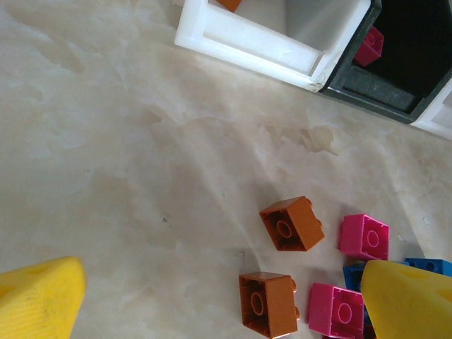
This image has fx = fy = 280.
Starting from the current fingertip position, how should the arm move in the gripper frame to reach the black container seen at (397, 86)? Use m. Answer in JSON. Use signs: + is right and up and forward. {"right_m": 0.156, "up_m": 0.032, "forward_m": 0.187}
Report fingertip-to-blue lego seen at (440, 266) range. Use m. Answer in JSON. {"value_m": 0.239}
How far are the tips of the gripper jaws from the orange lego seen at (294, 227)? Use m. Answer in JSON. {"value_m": 0.103}
